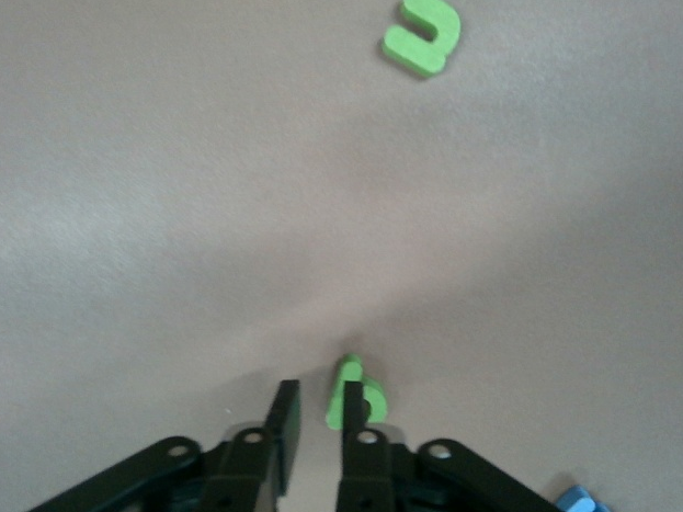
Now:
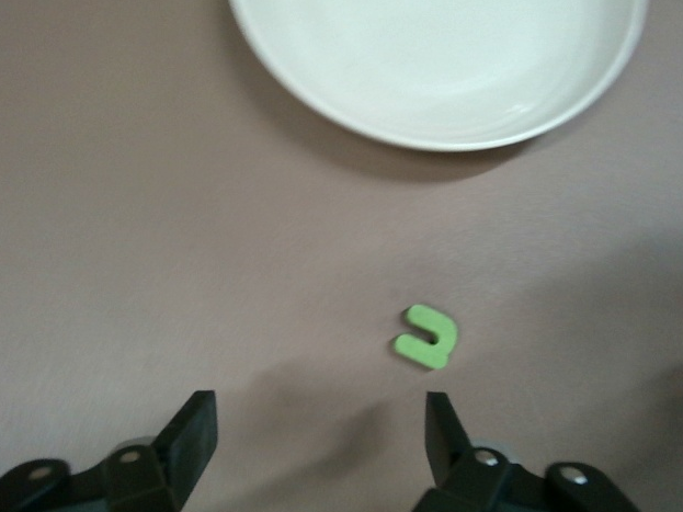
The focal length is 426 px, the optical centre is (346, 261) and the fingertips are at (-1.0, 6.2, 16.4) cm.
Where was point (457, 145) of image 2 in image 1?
out of view
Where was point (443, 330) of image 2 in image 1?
[443, 23]
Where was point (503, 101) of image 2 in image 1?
out of view
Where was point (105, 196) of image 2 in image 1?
out of view
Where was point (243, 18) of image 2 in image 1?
out of view
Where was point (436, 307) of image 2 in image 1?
out of view
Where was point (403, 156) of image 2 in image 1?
out of view
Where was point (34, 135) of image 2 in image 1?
out of view
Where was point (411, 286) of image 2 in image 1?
out of view
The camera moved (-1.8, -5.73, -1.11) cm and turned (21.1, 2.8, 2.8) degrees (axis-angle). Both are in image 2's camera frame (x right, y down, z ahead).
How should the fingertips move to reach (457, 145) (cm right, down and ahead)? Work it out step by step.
Same point in image 1: out of view, so can't triangulate
Depth ≈ 18.5 cm
Right of the camera = (x − centre x) × depth ÷ focal length = (457 − 346) × 18.5 ÷ 426 = 4.8 cm
Down from the camera = (y − centre y) × depth ÷ focal length = (145 − 261) × 18.5 ÷ 426 = -5.0 cm
From the fingertips = (right, down, depth) − fingertips = (4.8, -5.0, 18.5) − (-1.0, 6.2, 16.4) = (5.8, -11.2, 2.1) cm
Between the fingers? no
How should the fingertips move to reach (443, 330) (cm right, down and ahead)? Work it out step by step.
Same point in image 1: (443, 23)
Lens distortion: small
Without the rotation = (443, 23) rotated by (-21.1, -2.8, -2.8) degrees = (404, 198)
Parallax in y = 198 − 330 = -132 px
Pixels from centre = 198 − 261 = -63 px
Depth = (focal length × move down − pixels from centre × move ahead) ÷ parallax = (426 × (-5.73) − (-63) × (-1.11)) ÷ (-132) = (-2440.98 − 69.93) ÷ (-132) = -2510.91 ÷ (-132) = 19.0 cm
Right of the camera = (x − centre x) × depth ÷ focal length = (443 − 346) × 19.0 ÷ 426 = 4.3 cm
Down from the camera = (y − centre y) × depth ÷ focal length = (330 − 261) × 19.0 ÷ 426 = 3.1 cm
From the fingertips = (right, down, depth) − fingertips = (4.3, 3.1, 19.0) − (-1.0, 6.2, 16.4) = (5.3, -3.1, 2.6) cm
Between the fingers? no
